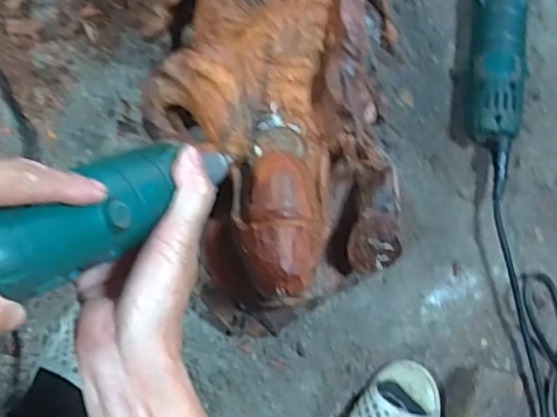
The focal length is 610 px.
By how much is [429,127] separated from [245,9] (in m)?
0.243

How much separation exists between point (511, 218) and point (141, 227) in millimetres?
401

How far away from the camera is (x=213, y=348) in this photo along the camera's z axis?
1.926ft

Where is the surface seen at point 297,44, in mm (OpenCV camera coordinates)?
(15, -119, 458)

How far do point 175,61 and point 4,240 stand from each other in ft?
0.794

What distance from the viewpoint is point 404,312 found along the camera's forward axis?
59.1 cm

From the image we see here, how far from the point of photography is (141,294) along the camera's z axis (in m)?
0.327

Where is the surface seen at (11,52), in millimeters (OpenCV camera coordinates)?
(-250, -146, 623)

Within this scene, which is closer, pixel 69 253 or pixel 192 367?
pixel 69 253

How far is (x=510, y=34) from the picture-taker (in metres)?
0.565

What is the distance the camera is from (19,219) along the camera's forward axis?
0.279 meters

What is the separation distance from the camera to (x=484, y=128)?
1.816 ft

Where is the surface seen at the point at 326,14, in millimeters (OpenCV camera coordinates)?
(37, -145, 472)

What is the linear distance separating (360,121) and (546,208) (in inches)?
10.68

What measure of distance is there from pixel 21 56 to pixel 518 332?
1.795 ft

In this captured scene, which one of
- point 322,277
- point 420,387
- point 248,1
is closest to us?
point 248,1

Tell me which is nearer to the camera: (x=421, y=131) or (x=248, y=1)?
(x=248, y=1)

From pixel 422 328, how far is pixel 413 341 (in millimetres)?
16

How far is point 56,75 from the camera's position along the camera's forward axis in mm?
620

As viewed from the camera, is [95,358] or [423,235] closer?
[95,358]

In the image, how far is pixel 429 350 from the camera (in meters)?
0.583

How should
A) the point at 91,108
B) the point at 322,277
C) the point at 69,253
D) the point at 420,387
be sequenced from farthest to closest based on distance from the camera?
the point at 91,108 > the point at 420,387 > the point at 322,277 > the point at 69,253

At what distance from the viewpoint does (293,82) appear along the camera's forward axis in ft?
1.497
